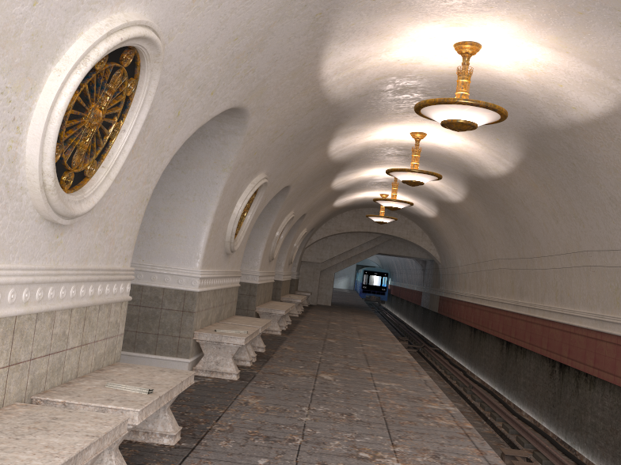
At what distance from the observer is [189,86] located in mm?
5149

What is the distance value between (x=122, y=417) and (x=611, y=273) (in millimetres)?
8256

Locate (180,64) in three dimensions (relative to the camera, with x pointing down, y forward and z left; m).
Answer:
(-1.13, 4.74, 0.87)

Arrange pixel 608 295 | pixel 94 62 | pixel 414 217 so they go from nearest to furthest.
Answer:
1. pixel 94 62
2. pixel 608 295
3. pixel 414 217

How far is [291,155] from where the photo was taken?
1054 cm

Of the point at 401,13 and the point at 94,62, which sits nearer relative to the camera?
the point at 94,62

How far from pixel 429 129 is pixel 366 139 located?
125 centimetres

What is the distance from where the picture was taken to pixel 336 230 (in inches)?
1054

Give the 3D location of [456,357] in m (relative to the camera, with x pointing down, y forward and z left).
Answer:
(4.07, 22.66, -4.74)

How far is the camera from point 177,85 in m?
4.93

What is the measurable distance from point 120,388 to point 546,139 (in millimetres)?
7340

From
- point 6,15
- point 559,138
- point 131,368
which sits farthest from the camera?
point 559,138

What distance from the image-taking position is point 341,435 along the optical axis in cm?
604

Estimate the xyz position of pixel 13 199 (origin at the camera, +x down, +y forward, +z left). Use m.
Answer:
(-0.16, 3.42, 1.42)

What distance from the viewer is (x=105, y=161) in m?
4.33

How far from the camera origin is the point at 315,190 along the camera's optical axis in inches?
642

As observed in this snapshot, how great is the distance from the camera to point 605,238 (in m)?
9.93

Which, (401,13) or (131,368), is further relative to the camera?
(401,13)

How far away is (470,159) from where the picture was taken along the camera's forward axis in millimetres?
13211

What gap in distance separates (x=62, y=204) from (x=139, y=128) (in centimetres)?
91

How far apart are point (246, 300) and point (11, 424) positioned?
10.9 metres

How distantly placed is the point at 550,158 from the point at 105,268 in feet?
24.3

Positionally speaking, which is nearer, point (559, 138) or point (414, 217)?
point (559, 138)
